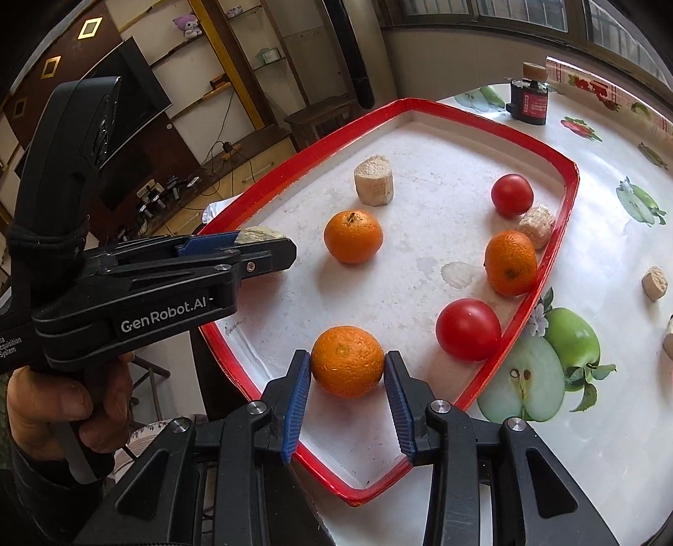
depth check: the point at (561, 292) vs the point at (179, 356), which is farther
the point at (179, 356)

Estimate the true distance between the point at (390, 161) and the point at (257, 353). Use millimetres. No need to be exact.
roughly 199 mm

What distance is the point at (257, 353) from the camera at in millimetres? No need to be exact.
roughly 153 mm

